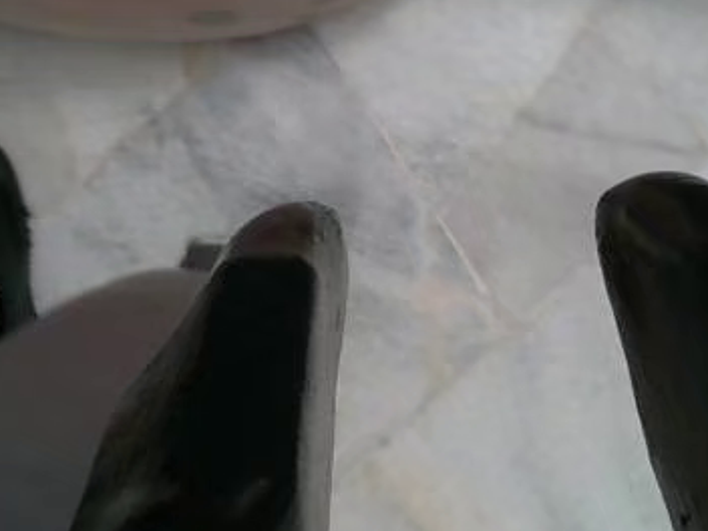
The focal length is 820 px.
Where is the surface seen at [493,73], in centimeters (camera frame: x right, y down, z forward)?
(10.6, -14.6, 60.4)

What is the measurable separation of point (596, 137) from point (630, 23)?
9.0 cm

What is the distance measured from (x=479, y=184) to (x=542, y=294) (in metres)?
0.100

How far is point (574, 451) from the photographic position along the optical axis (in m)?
0.656

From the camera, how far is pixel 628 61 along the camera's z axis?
60.4 cm

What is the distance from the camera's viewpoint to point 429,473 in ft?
2.164

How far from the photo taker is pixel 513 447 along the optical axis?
0.656 meters

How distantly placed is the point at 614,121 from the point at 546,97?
5.6 cm

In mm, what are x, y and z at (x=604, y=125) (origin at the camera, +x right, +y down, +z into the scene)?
(192, -107, 613)

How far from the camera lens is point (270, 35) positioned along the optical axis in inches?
23.57

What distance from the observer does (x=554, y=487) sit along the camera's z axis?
0.662 m

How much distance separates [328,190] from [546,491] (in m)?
0.297

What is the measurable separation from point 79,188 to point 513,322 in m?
0.354

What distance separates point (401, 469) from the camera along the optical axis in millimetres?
659

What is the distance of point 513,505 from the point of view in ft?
2.180

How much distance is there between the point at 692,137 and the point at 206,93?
375 mm

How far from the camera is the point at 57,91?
23.87 inches

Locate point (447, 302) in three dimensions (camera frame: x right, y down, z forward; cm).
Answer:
(7.3, 2.8, 63.5)
